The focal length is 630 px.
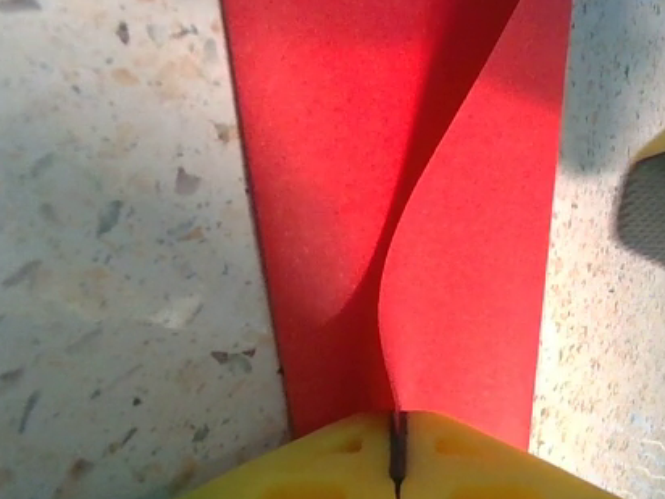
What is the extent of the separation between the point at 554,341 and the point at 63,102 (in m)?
0.14

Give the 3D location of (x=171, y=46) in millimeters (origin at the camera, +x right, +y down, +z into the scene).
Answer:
(-16, -20, 63)

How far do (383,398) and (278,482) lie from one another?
0.095 ft

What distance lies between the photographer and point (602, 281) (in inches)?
7.35

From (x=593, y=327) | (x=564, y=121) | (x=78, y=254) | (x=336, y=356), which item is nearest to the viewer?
(x=78, y=254)

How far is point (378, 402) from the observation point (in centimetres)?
9.6

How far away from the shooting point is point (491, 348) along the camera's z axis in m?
0.12

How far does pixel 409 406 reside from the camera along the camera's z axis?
0.336ft

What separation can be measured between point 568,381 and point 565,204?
0.181 feet

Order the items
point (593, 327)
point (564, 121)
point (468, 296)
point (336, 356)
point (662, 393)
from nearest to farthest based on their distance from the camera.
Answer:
point (336, 356) → point (468, 296) → point (564, 121) → point (593, 327) → point (662, 393)

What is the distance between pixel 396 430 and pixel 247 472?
20 mm

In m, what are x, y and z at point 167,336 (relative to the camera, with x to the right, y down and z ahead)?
(-0.018, 0.009, 0.069)

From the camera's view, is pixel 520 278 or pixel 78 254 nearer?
pixel 78 254

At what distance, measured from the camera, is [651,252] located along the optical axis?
10.9 cm

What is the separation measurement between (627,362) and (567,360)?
6.8cm

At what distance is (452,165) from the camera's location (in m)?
0.10

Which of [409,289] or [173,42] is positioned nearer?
[173,42]

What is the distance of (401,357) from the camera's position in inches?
3.89

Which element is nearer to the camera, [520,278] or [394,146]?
[394,146]

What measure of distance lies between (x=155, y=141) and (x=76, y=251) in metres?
0.01

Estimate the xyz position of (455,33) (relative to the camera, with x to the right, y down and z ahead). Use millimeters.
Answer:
(19, -33, 94)

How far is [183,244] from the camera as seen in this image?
6.9 centimetres

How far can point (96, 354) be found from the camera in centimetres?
6.4
